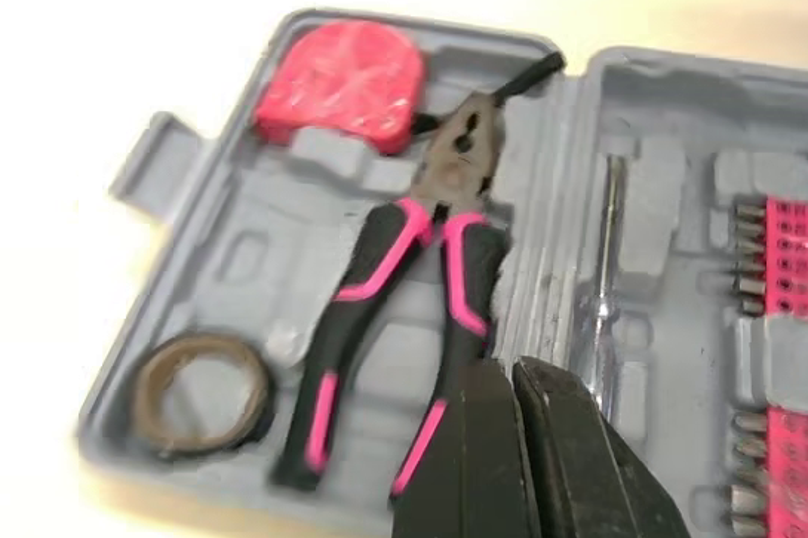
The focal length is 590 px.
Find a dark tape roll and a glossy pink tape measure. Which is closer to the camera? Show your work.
Dark tape roll: pixel (183, 349), depth ≈ 18.1 cm
Glossy pink tape measure: pixel (350, 74), depth ≈ 22.2 cm
Compare the depths: 18.1 < 22.2
Answer: dark tape roll
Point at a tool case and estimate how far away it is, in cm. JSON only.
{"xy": [641, 317], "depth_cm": 18.6}
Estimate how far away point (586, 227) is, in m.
0.19
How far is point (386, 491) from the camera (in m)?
0.16
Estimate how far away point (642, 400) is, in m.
0.17
